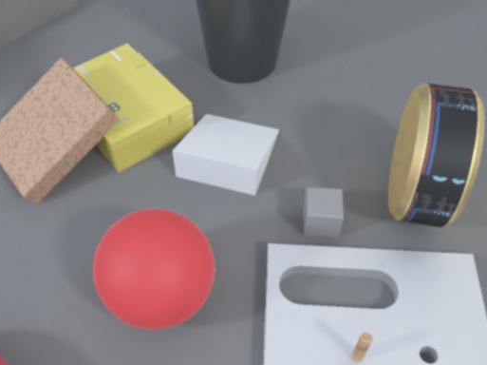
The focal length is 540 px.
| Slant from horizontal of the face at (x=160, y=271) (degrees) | 36 |
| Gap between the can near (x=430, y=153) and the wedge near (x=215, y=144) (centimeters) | 8.4 |
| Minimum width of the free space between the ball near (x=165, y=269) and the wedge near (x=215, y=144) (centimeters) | 5.9 |
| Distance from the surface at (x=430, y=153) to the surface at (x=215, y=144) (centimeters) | 14.6 |
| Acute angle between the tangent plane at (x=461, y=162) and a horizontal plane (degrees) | 46 |
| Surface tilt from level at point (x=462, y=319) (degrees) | 0 |
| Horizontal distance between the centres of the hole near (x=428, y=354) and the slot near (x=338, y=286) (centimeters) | 6.1 |
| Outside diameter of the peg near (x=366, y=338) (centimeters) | 0.6 |
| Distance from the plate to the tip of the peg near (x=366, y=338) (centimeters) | 2.6 |
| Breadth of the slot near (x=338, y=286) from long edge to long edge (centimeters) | 2.6 |
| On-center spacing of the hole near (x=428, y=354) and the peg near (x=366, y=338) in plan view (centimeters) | 3.9 |
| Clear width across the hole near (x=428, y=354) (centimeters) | 1.0 |
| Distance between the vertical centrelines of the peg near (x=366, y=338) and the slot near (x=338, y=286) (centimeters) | 4.4 |
